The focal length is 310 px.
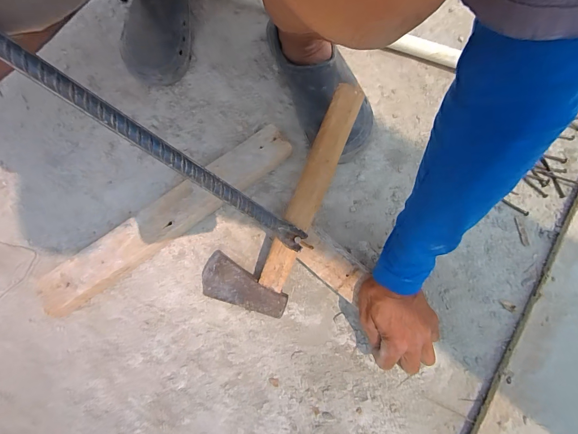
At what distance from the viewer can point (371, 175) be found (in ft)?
1.642

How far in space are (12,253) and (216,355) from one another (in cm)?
35.3

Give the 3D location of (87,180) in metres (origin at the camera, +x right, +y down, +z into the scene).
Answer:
(-0.326, -0.060, 0.510)

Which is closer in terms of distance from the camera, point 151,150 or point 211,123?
point 151,150

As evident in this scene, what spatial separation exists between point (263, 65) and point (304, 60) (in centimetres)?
11.3

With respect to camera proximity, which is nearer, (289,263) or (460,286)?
(289,263)

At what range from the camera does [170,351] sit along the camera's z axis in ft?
1.489

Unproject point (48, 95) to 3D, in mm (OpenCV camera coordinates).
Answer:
(-406, -205, 530)

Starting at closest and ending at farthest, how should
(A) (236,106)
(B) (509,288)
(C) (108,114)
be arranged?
1. (C) (108,114)
2. (B) (509,288)
3. (A) (236,106)

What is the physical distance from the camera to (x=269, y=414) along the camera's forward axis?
43.3 cm

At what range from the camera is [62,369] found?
448mm

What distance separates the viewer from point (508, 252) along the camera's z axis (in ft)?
1.546

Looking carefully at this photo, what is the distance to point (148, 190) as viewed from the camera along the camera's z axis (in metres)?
0.502

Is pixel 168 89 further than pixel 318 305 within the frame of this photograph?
Yes

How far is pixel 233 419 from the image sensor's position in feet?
1.417

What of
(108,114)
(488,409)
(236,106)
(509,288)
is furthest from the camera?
(236,106)

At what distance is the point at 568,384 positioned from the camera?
0.414 meters

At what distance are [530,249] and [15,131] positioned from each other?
0.840 meters

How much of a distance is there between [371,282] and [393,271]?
4.1cm

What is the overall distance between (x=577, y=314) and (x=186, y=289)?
1.810 ft

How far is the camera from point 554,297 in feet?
1.449

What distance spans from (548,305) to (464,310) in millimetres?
109

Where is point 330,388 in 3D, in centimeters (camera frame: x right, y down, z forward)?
(5.7, 23.8, 43.7)
